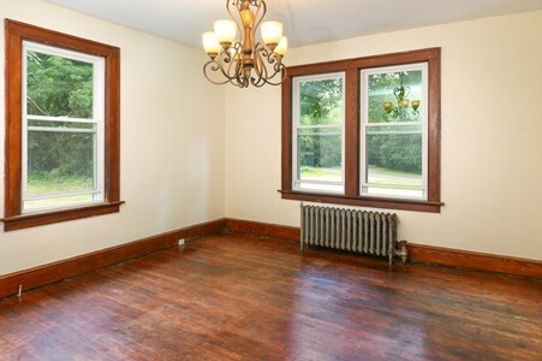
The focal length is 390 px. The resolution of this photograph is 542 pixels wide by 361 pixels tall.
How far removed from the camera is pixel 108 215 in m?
4.19

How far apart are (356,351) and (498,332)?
1.12 m

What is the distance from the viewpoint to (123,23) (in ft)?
13.4

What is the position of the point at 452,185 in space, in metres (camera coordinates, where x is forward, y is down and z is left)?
(4.49, 0.05, -2.00)

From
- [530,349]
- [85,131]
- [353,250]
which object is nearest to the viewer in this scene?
[530,349]

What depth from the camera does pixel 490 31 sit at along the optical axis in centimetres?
416

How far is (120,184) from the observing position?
4.29 meters

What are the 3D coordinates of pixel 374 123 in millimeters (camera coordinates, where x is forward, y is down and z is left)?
(4924, -717, -1272)

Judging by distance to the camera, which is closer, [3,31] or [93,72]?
[3,31]

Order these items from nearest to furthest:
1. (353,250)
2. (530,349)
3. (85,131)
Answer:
(530,349) → (85,131) → (353,250)

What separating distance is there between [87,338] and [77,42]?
2.79 meters

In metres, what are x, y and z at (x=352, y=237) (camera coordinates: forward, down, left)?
(4.78, 0.68, -0.97)

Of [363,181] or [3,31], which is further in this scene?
[363,181]

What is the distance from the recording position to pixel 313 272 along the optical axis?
13.7 ft

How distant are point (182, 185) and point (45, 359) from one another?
2.99 m

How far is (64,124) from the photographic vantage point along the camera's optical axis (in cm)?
378

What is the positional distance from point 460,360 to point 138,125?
3793mm

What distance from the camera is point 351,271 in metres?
4.26

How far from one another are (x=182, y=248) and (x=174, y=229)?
0.29 m

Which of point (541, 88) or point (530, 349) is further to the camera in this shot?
point (541, 88)

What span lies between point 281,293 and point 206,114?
2949mm

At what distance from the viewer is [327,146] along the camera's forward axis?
17.3 ft

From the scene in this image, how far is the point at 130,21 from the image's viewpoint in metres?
4.03
